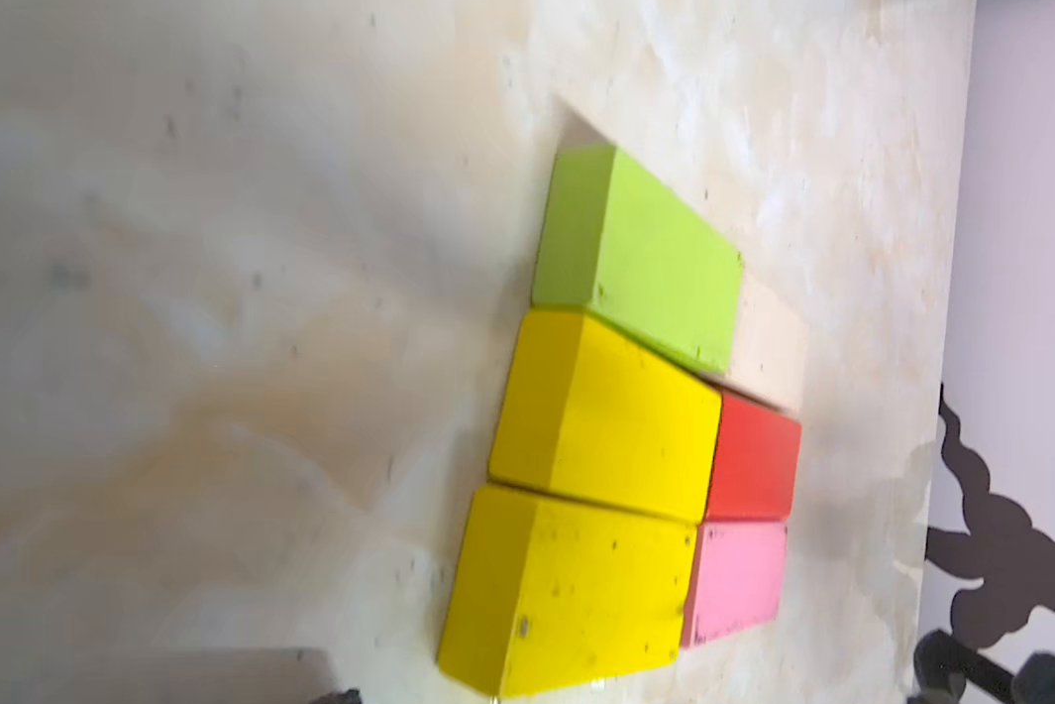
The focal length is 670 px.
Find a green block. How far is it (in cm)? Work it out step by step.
Location: (636, 262)
Endpoints: (615, 327), (671, 192)
Size in the image = sqrt((671 - 615)^2 + (327 - 192)^2) = 146 px
Real size ≈ 2.9 cm
Distance = focal length * real size / size in the image = 670 * 2.9 / 146 = 13.3 cm
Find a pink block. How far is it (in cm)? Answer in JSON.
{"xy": [742, 550], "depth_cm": 17.8}
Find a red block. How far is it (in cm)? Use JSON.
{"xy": [755, 455], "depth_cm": 18.0}
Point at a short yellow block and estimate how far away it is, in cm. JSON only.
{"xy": [570, 575], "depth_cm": 11.4}
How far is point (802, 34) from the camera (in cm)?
21.9
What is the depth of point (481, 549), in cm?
11.0
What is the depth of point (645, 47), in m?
0.144
